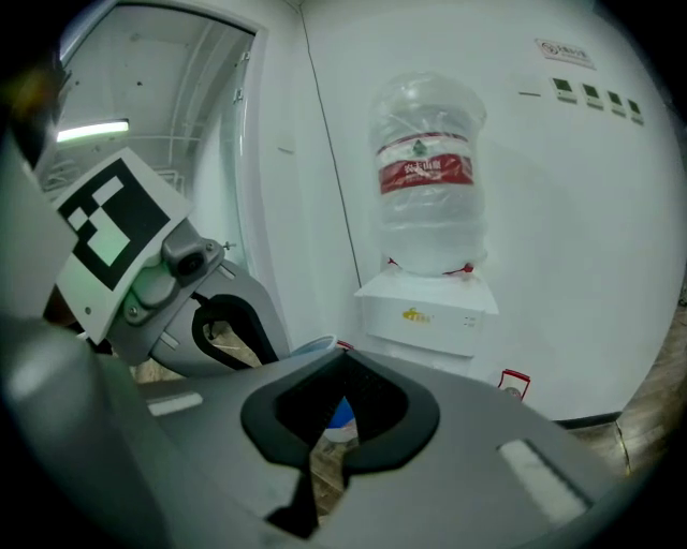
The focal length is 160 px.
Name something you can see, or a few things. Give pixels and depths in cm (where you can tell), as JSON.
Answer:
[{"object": "cup", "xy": [338, 416]}, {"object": "bottle", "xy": [426, 173], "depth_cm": 24.8}]

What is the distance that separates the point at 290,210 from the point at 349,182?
31.2cm

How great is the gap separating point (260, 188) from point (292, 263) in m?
0.371

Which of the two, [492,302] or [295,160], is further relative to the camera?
[295,160]

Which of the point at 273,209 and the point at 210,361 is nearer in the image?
the point at 210,361

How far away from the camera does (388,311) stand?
33.2cm

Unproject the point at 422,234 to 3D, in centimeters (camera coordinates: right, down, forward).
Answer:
(15.2, -7.4, 30.2)

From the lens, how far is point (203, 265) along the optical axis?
0.284ft

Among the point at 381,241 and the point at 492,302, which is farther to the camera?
the point at 381,241

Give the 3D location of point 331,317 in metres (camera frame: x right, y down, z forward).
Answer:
(-0.081, 0.256, 0.862)

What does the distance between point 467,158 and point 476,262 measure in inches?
8.63

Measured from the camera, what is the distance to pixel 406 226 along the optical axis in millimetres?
314

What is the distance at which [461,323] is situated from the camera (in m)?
0.249

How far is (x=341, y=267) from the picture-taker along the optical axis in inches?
28.75

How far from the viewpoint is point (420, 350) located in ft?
1.129

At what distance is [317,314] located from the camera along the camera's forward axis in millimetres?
899

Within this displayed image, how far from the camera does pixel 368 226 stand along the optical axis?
0.605m

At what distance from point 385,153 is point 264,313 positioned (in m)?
0.356
